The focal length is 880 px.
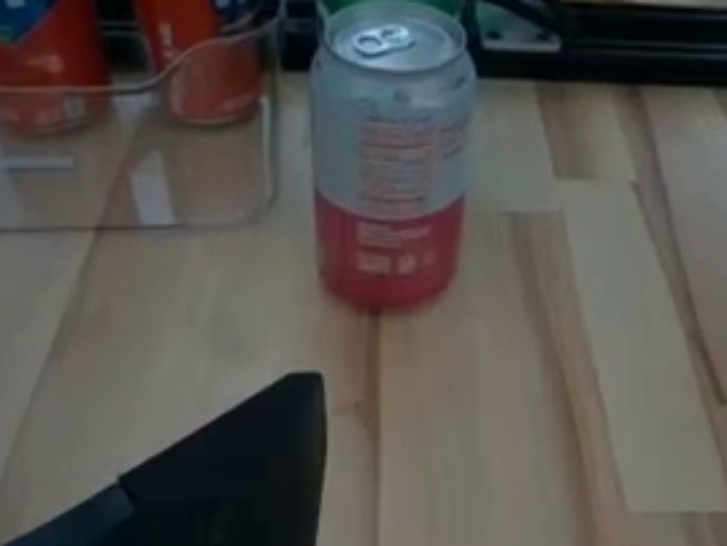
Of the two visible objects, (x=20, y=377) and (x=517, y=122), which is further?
(x=517, y=122)

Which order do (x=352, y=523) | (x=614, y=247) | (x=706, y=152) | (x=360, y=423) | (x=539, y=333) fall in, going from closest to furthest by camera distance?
(x=352, y=523) < (x=360, y=423) < (x=539, y=333) < (x=614, y=247) < (x=706, y=152)

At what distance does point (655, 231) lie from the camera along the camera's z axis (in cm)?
43.9

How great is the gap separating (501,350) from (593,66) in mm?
242

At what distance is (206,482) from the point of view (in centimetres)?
7.5

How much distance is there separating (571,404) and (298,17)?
325 millimetres

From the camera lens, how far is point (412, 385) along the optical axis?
1.203 feet

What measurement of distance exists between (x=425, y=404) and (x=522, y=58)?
26.6cm

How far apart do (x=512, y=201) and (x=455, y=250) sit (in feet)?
0.268

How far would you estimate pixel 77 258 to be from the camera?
0.422m

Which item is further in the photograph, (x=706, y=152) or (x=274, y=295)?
(x=706, y=152)

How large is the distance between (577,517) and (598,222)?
0.175m

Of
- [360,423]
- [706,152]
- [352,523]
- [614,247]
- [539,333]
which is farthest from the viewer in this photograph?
[706,152]

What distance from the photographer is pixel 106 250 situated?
427 mm

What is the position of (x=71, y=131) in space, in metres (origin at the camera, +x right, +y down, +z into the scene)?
(-0.157, -0.077, 0.492)

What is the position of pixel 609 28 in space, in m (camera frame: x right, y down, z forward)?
(0.165, -0.164, 0.571)

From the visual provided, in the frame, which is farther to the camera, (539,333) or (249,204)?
(249,204)

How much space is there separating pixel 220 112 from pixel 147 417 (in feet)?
0.618

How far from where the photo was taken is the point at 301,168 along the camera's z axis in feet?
1.557

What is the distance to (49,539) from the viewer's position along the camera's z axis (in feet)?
0.222

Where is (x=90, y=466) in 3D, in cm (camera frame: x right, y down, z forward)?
(-10.0, 7.2, 33.9)

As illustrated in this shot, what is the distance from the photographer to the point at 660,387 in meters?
0.365

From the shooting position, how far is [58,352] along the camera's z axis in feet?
1.248
